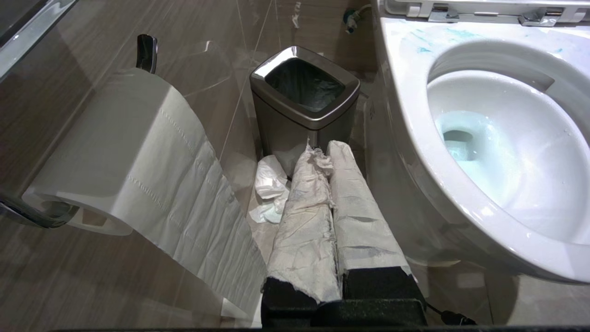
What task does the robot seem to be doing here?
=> It seems to be cleaning or tidying up a bathroom.
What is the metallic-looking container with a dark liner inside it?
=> It is a small trash bin.
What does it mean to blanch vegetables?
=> Boil briefly, then cool in ice water
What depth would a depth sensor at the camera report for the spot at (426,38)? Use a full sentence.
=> The spot at (426,38) lies at roughly 55.2 cm from the camera.
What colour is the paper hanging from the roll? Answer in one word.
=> White
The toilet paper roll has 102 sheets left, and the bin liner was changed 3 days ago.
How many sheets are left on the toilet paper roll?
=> 102 sheets
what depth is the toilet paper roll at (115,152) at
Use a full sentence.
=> The picture puts the toilet paper roll at (115,152) at a depth of 18.1 cm.
